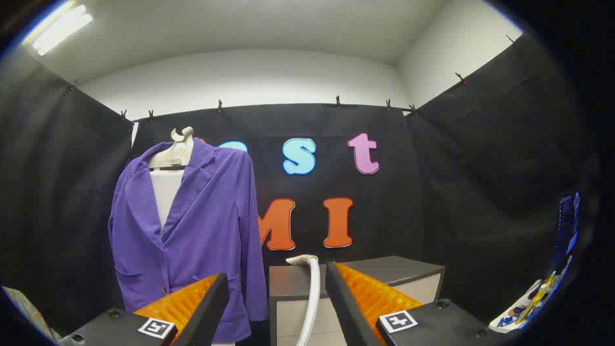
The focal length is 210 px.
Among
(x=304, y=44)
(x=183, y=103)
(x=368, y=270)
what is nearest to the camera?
(x=368, y=270)

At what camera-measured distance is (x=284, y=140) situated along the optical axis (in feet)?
4.31

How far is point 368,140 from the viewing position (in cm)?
136.2

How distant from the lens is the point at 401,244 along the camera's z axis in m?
1.15

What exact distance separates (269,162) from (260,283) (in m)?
0.88

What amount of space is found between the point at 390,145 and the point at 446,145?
0.40m

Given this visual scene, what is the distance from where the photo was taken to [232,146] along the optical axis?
4.165 feet

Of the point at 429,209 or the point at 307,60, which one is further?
the point at 307,60

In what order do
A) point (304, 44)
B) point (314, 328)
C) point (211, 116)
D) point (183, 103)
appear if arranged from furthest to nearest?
point (304, 44) → point (183, 103) → point (211, 116) → point (314, 328)

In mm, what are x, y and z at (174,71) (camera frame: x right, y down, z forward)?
(-1505, -1440, 1896)

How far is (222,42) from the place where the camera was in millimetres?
1954

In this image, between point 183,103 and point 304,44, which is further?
point 304,44

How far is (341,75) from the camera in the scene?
2168 millimetres

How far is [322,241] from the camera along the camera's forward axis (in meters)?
1.14

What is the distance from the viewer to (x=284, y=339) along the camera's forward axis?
402 millimetres

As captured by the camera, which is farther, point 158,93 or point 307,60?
point 307,60

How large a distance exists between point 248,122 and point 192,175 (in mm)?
939

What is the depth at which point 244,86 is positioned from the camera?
1932mm

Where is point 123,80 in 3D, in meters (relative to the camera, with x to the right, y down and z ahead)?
(-2.389, -1.549, 1.774)

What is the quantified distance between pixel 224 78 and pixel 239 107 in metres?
0.91

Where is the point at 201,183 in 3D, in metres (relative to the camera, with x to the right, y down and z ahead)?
(-0.273, 0.027, 0.502)

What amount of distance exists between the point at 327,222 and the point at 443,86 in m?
1.87

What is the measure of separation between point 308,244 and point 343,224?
237mm
